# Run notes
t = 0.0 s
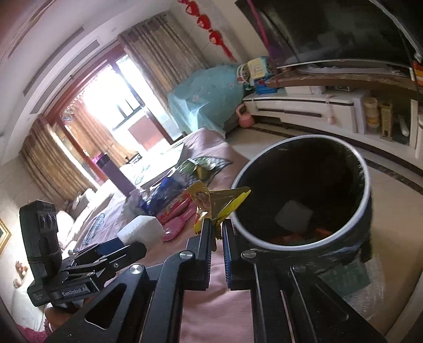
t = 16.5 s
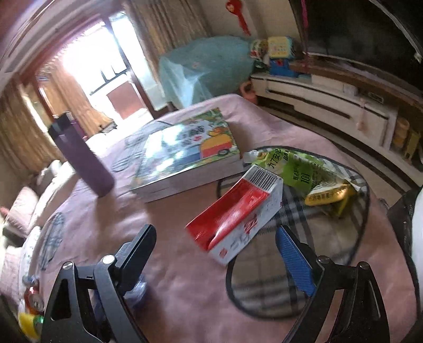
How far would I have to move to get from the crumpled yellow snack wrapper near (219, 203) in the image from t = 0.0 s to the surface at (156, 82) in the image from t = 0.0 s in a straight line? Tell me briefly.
The distance is about 8.3 feet.
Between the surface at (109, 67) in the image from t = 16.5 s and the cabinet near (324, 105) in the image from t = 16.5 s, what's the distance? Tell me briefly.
Estimated: 12.3 feet.
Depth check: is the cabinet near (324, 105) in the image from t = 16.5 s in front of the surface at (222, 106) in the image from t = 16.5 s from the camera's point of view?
no
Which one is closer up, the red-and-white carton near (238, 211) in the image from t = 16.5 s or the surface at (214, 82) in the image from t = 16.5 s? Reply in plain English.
The red-and-white carton near (238, 211) in the image from t = 16.5 s, by the look of it.
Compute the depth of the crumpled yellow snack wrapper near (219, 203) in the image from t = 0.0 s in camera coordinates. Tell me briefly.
Roughly 0.4 feet.
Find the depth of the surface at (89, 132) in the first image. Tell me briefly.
Roughly 9.3 feet from the viewpoint.
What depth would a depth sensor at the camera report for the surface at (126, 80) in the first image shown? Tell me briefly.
6.2 feet from the camera.
